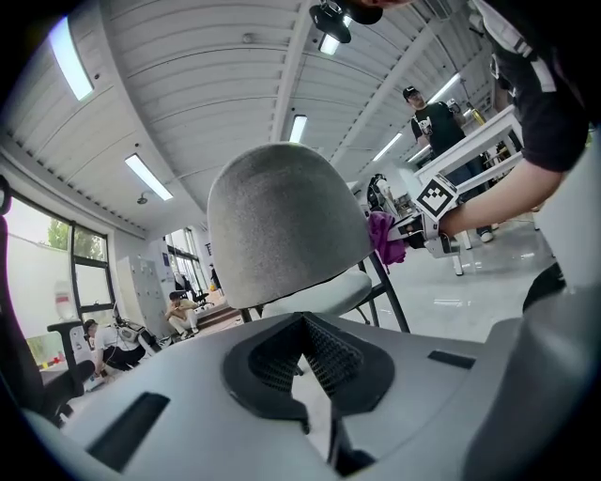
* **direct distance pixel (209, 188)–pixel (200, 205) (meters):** 0.636
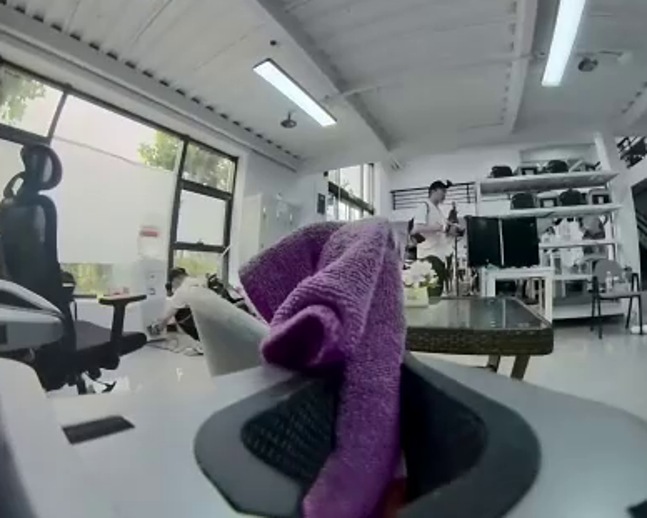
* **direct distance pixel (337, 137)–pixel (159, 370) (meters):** 3.885
